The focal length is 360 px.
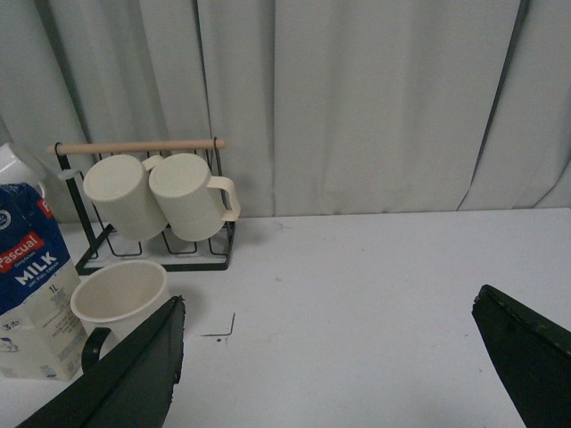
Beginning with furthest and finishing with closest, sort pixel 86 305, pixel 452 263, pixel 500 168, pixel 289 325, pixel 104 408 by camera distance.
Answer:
pixel 500 168 → pixel 452 263 → pixel 289 325 → pixel 86 305 → pixel 104 408

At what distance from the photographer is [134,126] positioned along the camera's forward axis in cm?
53.4

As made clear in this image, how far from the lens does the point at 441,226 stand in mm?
617

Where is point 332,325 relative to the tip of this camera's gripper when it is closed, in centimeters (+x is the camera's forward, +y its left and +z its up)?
(33.1, -4.9, -10.9)

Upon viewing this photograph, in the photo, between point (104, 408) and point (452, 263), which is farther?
point (452, 263)

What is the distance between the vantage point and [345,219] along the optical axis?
64.5 cm

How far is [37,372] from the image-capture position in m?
0.38

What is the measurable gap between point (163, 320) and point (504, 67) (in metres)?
0.59

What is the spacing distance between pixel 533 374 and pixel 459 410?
1.049ft

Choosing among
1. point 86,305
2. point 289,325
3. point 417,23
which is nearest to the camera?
point 86,305

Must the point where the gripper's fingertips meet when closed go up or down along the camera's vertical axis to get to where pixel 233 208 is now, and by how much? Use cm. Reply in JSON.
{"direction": "up", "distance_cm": 3.6}

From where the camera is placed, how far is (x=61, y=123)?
522 millimetres

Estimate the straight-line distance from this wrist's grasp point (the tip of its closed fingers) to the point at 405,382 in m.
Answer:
0.32

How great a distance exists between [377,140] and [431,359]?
0.33 m

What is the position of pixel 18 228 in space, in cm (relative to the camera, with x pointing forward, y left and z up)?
(30.3, 23.1, -0.9)

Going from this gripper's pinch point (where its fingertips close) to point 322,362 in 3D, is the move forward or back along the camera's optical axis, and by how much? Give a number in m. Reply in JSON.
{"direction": "forward", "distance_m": 0.287}

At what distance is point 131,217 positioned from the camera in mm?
450

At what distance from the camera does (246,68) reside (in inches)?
19.45

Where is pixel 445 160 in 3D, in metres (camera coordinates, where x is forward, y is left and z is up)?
(0.582, -0.263, 0.096)

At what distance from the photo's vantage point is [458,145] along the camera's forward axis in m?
0.56

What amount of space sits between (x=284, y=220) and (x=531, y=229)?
42.5 centimetres

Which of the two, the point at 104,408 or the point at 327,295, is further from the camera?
the point at 327,295

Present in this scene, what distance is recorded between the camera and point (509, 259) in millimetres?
538

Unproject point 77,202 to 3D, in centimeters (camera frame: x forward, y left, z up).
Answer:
(52.5, 31.0, 2.3)

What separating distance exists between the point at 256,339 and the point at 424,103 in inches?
16.16

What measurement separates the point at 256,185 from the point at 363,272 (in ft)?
0.76
